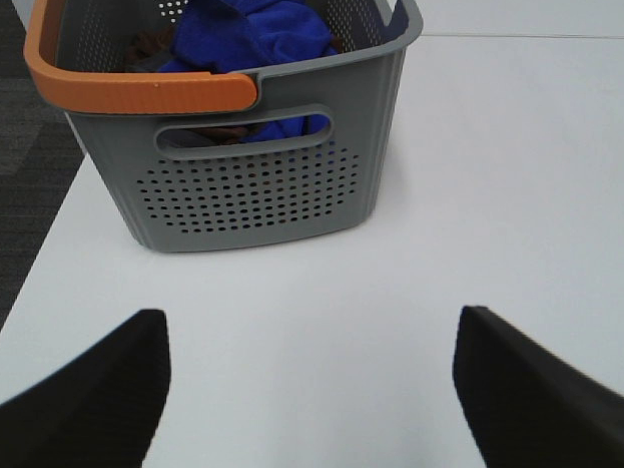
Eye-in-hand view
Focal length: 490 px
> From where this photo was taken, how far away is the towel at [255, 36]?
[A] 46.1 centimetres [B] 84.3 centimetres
A
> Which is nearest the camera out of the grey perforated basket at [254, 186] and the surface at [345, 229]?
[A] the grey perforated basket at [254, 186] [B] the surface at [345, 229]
A
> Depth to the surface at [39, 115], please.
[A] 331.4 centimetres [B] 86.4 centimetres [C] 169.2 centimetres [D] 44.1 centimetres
C
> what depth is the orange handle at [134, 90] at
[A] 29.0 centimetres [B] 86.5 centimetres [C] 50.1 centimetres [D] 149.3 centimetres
A
